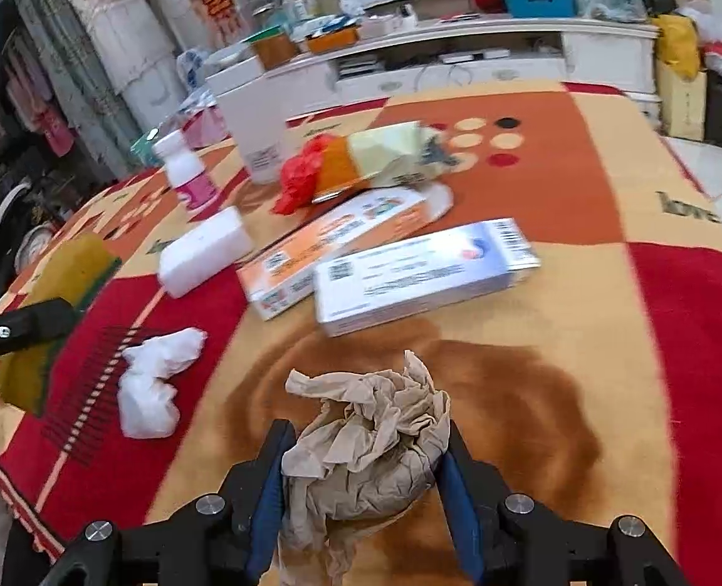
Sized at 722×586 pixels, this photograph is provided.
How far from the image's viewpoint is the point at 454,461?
0.089 meters

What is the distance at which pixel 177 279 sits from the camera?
0.313 m

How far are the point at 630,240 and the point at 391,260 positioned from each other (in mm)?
161

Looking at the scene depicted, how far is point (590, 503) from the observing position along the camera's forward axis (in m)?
0.118

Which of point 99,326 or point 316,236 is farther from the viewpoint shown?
point 99,326

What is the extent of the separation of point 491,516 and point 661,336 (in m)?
0.160

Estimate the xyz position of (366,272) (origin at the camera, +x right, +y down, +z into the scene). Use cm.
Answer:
(0.3, -1.2, 22.7)

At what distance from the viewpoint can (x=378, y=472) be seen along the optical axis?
92mm

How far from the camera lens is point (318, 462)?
0.300 ft

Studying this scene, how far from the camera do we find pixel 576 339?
17.5cm

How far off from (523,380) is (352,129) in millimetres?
413

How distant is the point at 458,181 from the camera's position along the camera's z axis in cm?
30.7

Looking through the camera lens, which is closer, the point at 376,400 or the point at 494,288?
the point at 376,400

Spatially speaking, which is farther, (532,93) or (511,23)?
(511,23)

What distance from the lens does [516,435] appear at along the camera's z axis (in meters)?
0.151

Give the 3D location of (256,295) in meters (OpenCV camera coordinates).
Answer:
(-0.067, 0.001, 0.243)

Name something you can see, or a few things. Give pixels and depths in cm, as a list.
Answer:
- crumpled white tissue (155, 380): 20.9 cm
- long white cabinet (510, 57): 138.6 cm
- flat blue-and-white box (425, 277): 21.3 cm
- flat orange-and-white box (334, 245): 25.3 cm
- red plastic bag (300, 177): 33.3 cm
- yellow-and-orange packet (385, 155): 25.8 cm

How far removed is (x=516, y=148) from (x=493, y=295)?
7.73 inches
